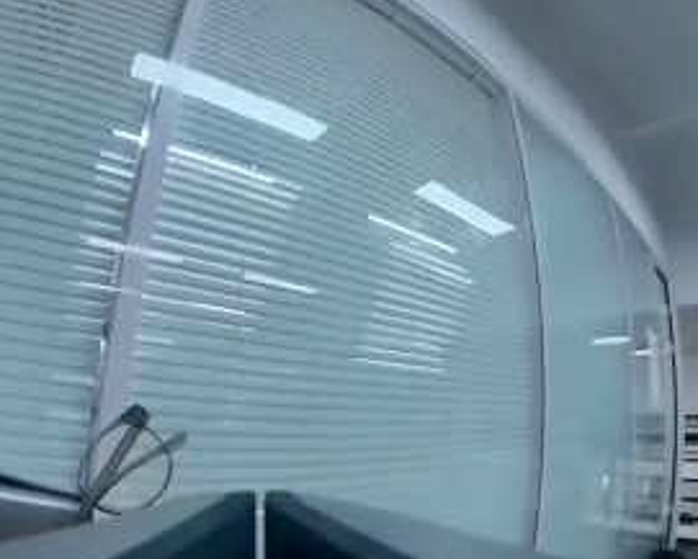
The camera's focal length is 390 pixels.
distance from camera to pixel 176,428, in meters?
~0.459 m
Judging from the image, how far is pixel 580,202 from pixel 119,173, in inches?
~70.5 in
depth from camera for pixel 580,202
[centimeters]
~165.1 cm
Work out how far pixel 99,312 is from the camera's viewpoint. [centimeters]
~42.4 cm
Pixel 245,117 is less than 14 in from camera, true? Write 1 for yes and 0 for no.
0
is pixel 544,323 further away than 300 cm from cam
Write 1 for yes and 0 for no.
0
